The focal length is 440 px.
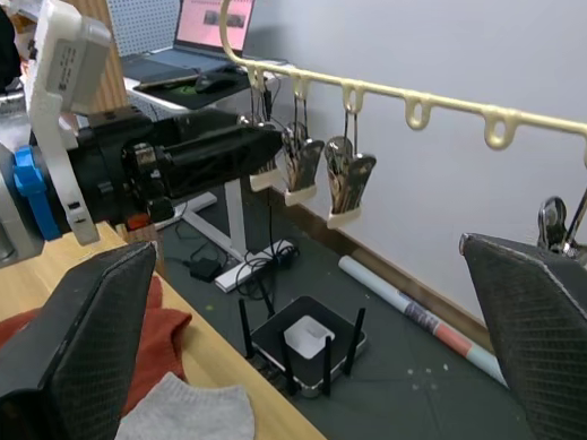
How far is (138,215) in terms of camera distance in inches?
9.16

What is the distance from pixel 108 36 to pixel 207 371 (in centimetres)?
27.7

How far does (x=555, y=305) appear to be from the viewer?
0.246ft

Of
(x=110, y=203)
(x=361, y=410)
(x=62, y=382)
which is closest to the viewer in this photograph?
(x=62, y=382)

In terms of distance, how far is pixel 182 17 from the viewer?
4.370ft

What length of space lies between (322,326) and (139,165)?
925 mm

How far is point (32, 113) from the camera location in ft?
0.620

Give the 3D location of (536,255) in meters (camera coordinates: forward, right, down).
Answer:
(0.086, 0.046, 0.007)

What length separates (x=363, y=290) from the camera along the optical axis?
129.4 cm

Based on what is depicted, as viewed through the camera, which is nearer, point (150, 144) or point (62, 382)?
point (62, 382)

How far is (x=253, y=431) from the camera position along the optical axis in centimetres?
32.4

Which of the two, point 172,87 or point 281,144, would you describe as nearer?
point 281,144

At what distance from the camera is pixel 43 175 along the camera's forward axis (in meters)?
0.205

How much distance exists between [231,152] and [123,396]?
168mm

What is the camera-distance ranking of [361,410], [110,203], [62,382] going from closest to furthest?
[62,382] → [110,203] → [361,410]

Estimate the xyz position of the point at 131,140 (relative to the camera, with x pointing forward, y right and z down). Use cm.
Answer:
(22.0, -8.3, -4.1)

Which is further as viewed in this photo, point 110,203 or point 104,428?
point 110,203

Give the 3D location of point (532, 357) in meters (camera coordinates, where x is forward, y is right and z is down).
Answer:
(0.082, 0.043, 0.025)

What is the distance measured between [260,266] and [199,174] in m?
1.061

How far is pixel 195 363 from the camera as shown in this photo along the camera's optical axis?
0.377 metres

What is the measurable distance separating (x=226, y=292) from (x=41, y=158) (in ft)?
3.468

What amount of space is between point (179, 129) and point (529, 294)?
0.205 metres

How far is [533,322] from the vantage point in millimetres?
81
